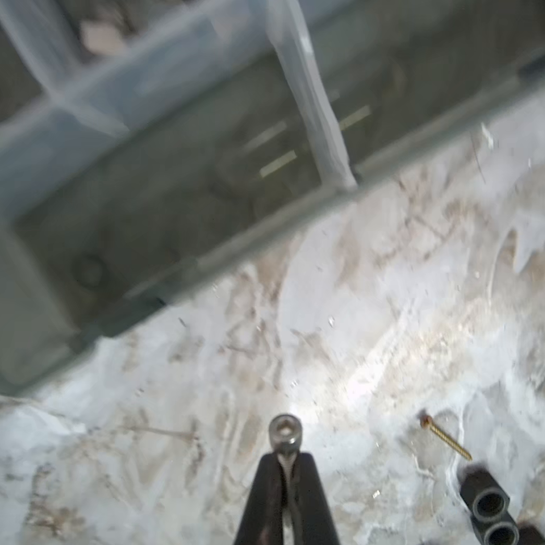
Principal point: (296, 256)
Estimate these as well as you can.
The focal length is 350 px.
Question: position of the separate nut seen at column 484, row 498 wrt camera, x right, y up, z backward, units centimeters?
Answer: [10.6, -11.3, -19.4]

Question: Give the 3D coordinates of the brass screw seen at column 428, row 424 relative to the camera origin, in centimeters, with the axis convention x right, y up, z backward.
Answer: [7.3, -7.3, -18.7]

